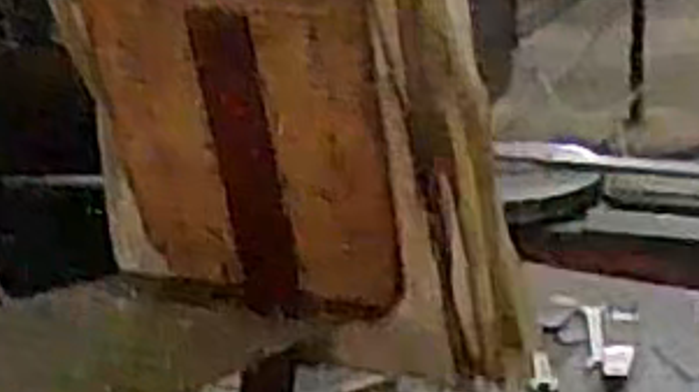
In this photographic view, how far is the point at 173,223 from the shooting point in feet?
3.250

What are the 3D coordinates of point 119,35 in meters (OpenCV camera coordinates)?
(-0.147, -0.102, 0.885)

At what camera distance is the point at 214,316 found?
3.095ft

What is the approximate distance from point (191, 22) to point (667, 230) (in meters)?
0.659

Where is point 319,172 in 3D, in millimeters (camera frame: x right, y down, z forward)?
(-20, -15, 893)

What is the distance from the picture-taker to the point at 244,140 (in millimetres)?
900

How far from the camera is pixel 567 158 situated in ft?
4.790

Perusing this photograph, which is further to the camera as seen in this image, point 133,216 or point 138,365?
point 133,216

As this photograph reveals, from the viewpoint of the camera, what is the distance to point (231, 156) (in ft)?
3.002

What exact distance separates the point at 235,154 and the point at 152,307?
0.116 m

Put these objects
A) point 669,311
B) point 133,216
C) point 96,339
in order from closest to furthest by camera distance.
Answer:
1. point 96,339
2. point 133,216
3. point 669,311

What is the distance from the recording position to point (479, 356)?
0.879 meters

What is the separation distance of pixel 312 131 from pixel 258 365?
181 millimetres

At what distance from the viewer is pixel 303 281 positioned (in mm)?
942

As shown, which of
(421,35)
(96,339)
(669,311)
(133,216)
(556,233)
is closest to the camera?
(421,35)

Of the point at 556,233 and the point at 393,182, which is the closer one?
the point at 393,182

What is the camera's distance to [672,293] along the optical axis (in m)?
1.204

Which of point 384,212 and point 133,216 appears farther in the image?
point 133,216

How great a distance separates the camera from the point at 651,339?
1.137m

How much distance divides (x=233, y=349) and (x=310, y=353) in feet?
0.219

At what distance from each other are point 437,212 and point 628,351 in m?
0.343

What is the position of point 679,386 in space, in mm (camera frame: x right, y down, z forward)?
(256, 148, 1069)

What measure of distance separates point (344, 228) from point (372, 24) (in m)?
0.161
